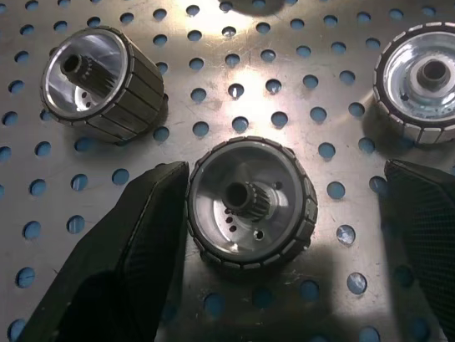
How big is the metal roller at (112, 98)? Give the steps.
Real size ≈ 4.1 cm
Endpoints: (58, 46), (144, 130)
Size in the image = √((144 - 58)² + (130 - 46)²) = 120 px
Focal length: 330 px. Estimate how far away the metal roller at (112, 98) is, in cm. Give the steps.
Depth = focal length · real size / size in the image = 330 · 4.1 / 120 = 11.3 cm
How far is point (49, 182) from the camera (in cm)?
11.7
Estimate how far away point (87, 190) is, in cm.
11.5
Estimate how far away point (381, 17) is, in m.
0.14
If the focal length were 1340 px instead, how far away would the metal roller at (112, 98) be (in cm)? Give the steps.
Depth = focal length · real size / size in the image = 1340 · 4.1 / 120 = 45.8 cm
